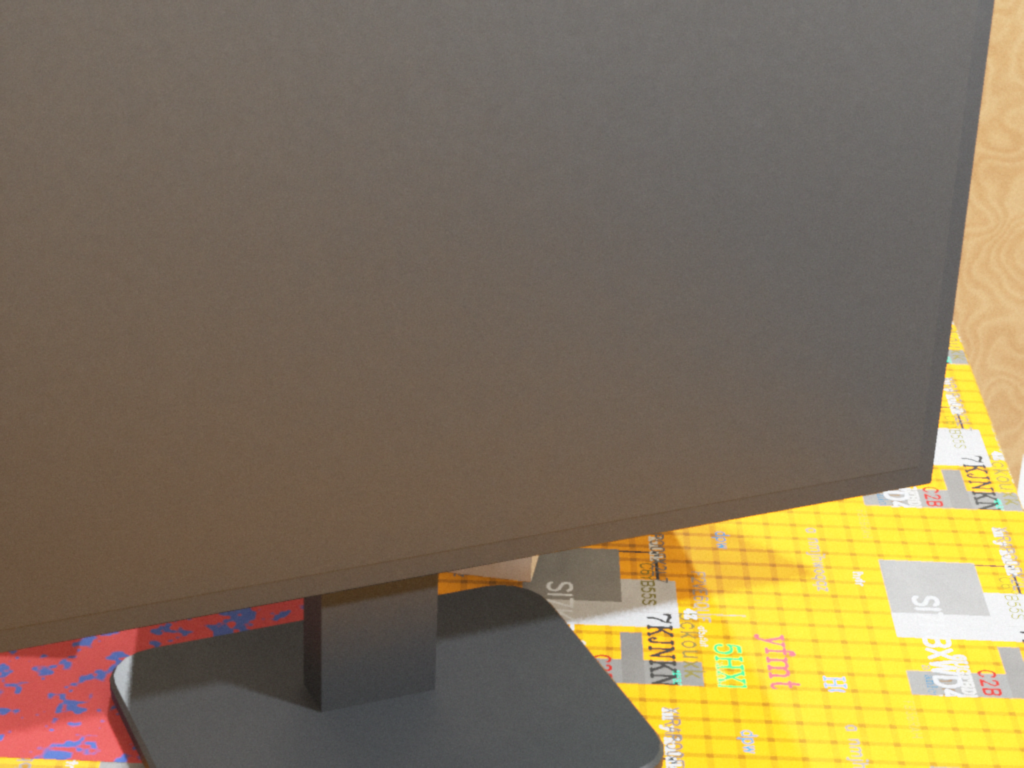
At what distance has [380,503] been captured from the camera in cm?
102.2

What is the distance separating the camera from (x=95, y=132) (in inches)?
35.42

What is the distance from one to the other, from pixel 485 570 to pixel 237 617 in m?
0.13

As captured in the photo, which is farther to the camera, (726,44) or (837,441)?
(837,441)

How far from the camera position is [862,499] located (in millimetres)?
1292

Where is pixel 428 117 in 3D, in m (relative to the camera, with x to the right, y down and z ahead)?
(-0.033, -0.107, 0.953)

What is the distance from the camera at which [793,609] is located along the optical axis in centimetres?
118.5

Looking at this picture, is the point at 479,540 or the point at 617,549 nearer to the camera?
the point at 479,540

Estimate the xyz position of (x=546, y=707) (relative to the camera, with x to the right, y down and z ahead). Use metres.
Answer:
(0.016, 0.147, 1.080)

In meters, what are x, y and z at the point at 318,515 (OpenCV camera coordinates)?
(-0.082, 0.056, 1.012)

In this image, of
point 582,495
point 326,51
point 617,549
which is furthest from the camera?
point 617,549

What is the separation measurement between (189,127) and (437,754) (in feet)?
1.00

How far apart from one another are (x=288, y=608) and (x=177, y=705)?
111 mm

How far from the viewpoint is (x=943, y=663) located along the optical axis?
1.15 metres

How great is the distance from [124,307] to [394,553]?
0.580 ft

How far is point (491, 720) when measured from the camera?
1.07 meters

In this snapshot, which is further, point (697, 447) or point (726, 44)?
point (697, 447)

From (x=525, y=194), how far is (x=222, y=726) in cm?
27.6

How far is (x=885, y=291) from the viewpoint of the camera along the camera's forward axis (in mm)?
1083

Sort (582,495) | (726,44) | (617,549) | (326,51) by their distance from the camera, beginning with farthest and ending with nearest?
(617,549), (582,495), (726,44), (326,51)

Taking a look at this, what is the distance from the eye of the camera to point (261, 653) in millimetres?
1112

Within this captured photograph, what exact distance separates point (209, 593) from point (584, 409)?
18.2 cm

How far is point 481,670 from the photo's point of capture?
110.6 centimetres
